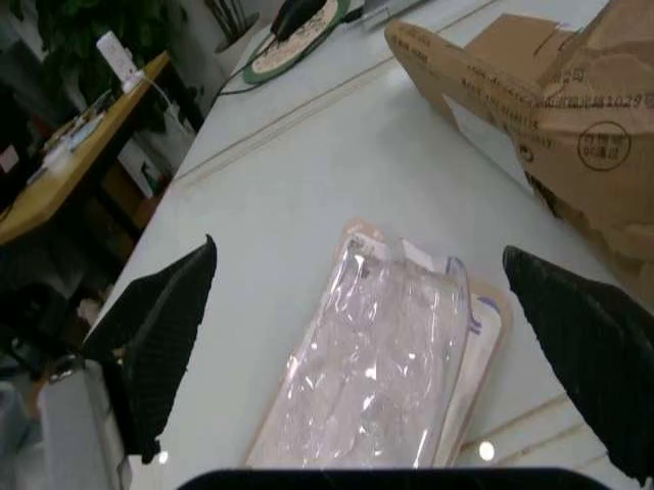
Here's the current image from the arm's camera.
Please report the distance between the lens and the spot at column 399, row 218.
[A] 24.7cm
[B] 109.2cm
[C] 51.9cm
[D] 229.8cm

[A] 24.7cm

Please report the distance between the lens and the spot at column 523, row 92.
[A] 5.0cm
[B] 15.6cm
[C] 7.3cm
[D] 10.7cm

[B] 15.6cm

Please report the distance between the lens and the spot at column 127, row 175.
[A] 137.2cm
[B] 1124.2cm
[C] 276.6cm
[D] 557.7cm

[C] 276.6cm

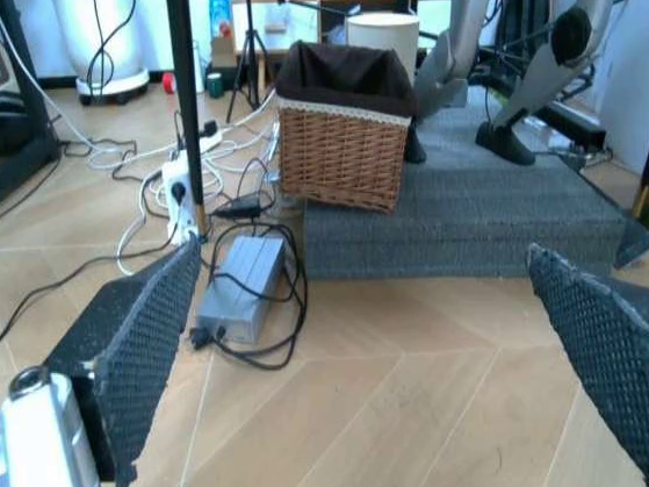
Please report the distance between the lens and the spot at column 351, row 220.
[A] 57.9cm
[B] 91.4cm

[B] 91.4cm

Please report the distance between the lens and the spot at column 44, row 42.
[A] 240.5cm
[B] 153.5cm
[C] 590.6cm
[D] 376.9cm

[A] 240.5cm

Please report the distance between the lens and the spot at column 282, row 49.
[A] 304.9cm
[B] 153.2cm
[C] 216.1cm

[C] 216.1cm

